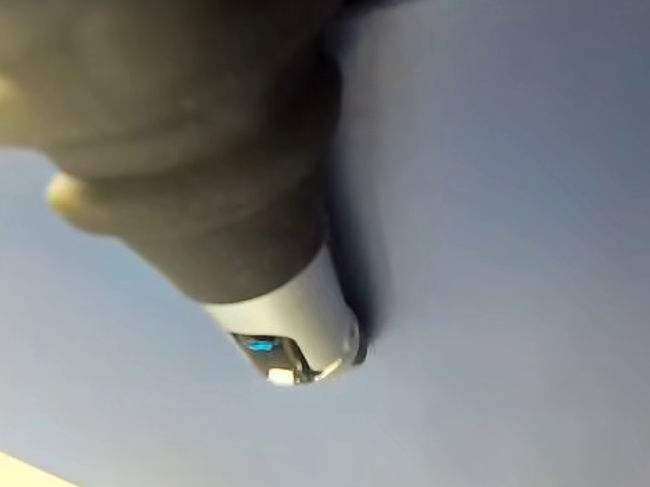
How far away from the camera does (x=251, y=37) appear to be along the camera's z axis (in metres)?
0.066

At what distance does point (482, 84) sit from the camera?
8.8cm

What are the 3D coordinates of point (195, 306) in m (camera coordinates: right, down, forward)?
(-0.064, 0.031, 0.209)

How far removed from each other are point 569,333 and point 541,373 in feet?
0.109

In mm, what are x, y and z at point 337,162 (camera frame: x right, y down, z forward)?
(3, -21, 105)

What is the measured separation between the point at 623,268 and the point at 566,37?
0.103m

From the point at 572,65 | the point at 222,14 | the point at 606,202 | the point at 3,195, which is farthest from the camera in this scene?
the point at 3,195

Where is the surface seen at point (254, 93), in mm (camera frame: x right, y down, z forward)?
(-16, -33, 93)

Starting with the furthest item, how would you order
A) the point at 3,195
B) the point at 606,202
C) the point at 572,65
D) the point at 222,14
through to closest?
the point at 3,195 → the point at 606,202 → the point at 572,65 → the point at 222,14

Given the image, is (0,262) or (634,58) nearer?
(634,58)

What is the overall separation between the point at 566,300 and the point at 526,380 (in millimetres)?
64

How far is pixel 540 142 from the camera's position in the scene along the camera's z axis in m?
0.095

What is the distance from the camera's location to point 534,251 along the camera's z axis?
13.9 cm

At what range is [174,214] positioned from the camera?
4.16 inches

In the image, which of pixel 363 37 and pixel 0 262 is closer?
pixel 363 37

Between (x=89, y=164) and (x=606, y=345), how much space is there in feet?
0.662

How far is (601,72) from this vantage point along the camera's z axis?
0.272 ft

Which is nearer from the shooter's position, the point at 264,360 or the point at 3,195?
the point at 264,360

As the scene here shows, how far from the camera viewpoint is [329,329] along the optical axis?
135 mm

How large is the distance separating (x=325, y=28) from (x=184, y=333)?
183mm

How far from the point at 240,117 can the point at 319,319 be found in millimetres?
61

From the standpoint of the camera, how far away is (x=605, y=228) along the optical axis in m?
0.122

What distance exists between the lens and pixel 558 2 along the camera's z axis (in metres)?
0.077
